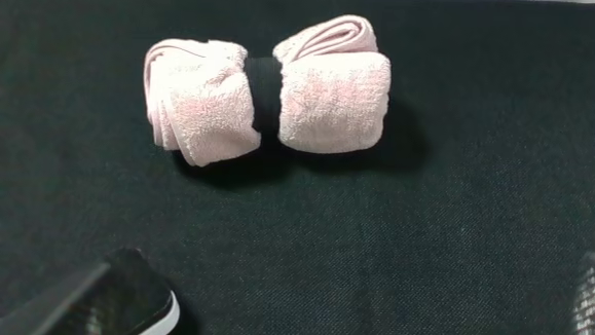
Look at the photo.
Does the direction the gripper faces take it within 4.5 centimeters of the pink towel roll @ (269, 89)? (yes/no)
No.
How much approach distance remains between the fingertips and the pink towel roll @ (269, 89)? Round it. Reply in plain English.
34 centimeters ahead.
